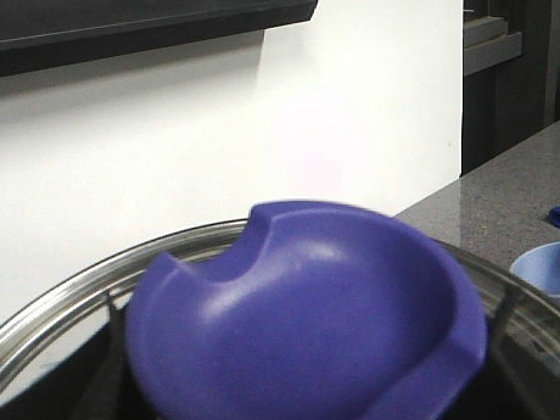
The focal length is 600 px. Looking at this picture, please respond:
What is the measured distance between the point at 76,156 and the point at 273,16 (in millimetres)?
204

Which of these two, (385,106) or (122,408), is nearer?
(122,408)

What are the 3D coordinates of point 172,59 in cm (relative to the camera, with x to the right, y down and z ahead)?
(-9.7, -13.6, 53.7)

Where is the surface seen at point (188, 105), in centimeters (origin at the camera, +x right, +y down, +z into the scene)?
(-8.6, -9.8, 56.1)

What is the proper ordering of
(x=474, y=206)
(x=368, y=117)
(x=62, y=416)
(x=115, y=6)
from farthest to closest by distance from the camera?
1. (x=474, y=206)
2. (x=368, y=117)
3. (x=115, y=6)
4. (x=62, y=416)

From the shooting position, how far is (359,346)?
0.102 meters

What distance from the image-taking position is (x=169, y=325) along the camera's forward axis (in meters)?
0.099

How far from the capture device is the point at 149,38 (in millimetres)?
441

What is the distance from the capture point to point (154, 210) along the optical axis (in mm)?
563

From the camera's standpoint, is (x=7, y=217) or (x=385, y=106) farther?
(x=385, y=106)

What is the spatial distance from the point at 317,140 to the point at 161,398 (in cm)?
62.4

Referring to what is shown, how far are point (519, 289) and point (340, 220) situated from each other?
0.079m

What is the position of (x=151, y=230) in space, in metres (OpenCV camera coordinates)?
(-0.119, 0.019, 0.566)

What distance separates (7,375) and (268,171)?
1.658ft

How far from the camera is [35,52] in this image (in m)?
0.385

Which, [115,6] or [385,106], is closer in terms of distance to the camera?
[115,6]

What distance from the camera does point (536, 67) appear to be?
1640 millimetres

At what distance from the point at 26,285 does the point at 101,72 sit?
18.1 centimetres

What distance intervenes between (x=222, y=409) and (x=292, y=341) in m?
0.018

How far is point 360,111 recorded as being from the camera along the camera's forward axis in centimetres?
74.3

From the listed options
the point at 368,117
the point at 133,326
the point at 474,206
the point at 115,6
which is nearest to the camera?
the point at 133,326

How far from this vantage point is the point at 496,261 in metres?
0.715

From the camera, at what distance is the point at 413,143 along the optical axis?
841 millimetres
